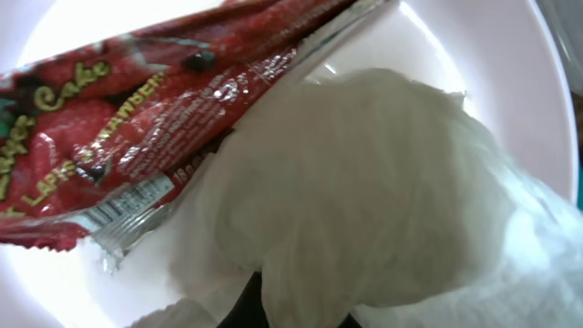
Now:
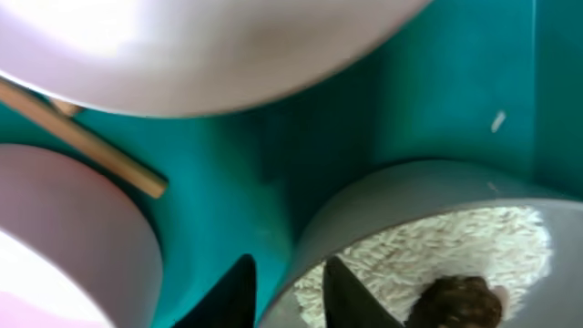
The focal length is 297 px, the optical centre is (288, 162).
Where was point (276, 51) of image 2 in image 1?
out of view
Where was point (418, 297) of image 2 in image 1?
out of view
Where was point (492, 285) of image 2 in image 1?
out of view
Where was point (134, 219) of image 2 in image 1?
out of view
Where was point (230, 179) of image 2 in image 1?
out of view
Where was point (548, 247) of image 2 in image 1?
out of view
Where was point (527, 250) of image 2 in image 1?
out of view
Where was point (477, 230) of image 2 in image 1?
out of view
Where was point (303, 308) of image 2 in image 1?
out of view
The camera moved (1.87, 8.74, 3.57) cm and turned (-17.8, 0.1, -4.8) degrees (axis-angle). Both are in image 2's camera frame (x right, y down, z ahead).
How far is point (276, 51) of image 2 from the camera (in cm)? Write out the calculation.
In image 1: out of view, so can't triangulate
Estimated depth ≈ 8.2 cm
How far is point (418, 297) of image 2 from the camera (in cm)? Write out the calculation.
In image 1: out of view, so can't triangulate
Estimated depth ≈ 12.5 cm
